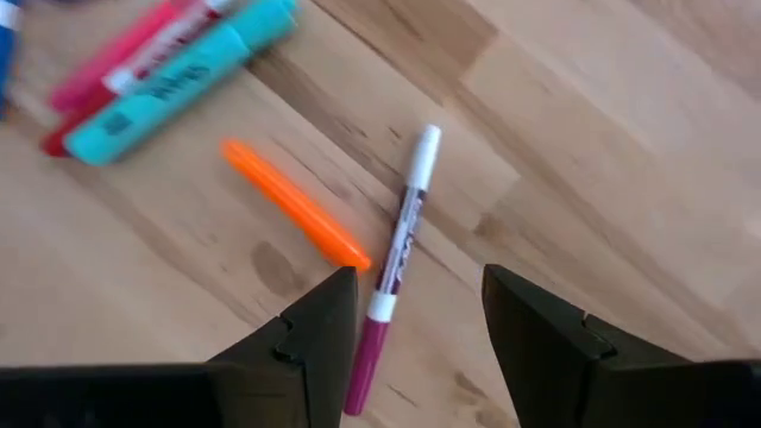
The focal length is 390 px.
What do the fingertips have to move, sideways, up/down and forward/back, to reach the red marker at column 85, row 115 in cm?

The move is 15.7 centimeters left, 3.5 centimeters up and 9.3 centimeters forward.

From the jaws, how far left or right is the orange marker at column 295, row 203 in cm?

From here, 5.3 centimeters left.

Gripper-to-teal marker at column 178, row 81 alignment offset, please. Use cm.

Go 10.4 centimeters left and 5.1 centimeters up.

Could you tell me how far to the left or right the white-and-magenta marker at column 398, row 268 is from the fingers in cm?

0.5 centimeters left to line up with the white-and-magenta marker at column 398, row 268.

How far ahead of the fingertips is the white-and-magenta marker at column 398, row 268, measured along the gripper's pointing direction in cm?

5.9 centimeters ahead.

Along the gripper's forward direction, how far do the fingertips have left to the teal marker at column 178, row 81 in cm?

8.6 centimeters.

